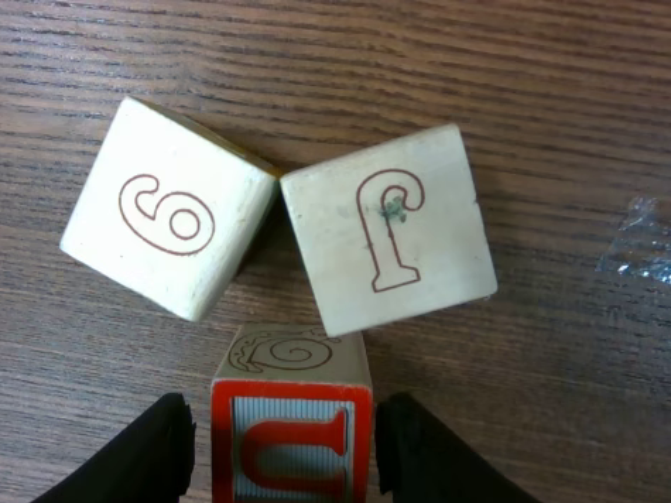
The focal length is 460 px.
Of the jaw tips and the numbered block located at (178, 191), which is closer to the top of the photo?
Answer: the numbered block located at (178, 191)
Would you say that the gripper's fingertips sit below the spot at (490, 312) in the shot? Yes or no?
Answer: yes
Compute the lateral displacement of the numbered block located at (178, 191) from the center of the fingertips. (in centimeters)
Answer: 1.8 centimeters to the left
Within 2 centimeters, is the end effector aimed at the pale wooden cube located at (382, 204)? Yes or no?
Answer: no
